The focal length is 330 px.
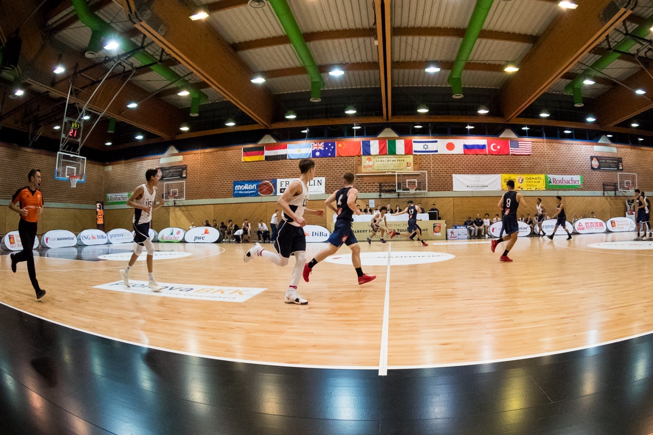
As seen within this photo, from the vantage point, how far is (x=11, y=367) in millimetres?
2522

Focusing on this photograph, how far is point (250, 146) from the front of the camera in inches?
791

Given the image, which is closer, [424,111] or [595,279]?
[595,279]

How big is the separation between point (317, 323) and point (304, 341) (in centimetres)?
50

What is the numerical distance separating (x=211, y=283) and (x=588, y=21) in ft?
40.3

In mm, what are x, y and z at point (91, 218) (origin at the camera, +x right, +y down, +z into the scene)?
(-14496, 57, 24486)

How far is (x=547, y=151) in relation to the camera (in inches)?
675

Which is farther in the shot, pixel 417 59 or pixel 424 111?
pixel 424 111

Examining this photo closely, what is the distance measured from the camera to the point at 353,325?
2.99 metres

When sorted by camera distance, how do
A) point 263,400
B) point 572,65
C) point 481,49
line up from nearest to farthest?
point 263,400
point 572,65
point 481,49

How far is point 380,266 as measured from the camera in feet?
23.9

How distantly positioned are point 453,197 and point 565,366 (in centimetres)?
1711

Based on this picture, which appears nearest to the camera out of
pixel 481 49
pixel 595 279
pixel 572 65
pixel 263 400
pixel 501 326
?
pixel 263 400

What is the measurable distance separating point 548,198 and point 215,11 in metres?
18.4

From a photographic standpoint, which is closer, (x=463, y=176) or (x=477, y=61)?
(x=477, y=61)

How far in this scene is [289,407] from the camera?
1.65m

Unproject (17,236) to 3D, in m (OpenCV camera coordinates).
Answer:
(-10.89, 0.72, 14.38)

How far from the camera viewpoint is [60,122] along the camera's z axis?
20009 millimetres

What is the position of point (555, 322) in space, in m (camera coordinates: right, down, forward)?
(2.05, 0.93, 2.57)

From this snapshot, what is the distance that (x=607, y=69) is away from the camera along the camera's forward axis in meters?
13.3

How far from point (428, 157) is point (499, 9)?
8.33 meters

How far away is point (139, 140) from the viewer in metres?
23.4

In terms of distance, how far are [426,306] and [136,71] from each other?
54.7ft
